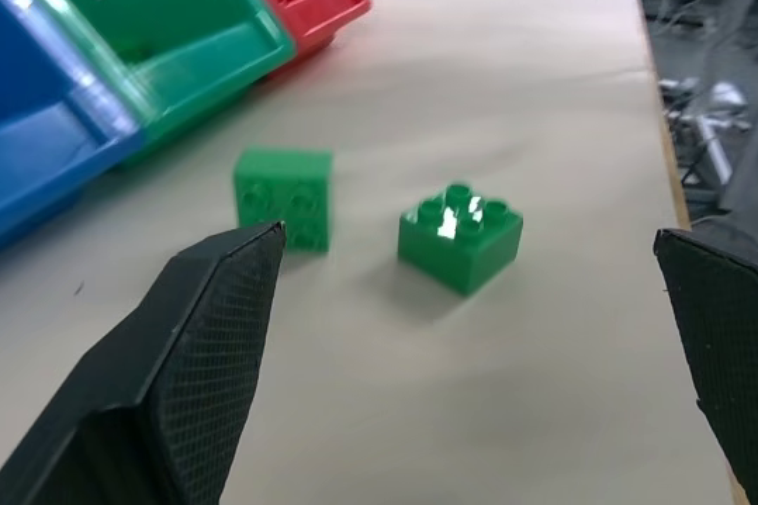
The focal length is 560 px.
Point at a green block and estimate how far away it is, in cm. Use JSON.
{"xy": [459, 235], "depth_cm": 18.3}
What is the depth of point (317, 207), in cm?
19.2
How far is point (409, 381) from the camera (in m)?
0.16
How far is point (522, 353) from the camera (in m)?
0.17
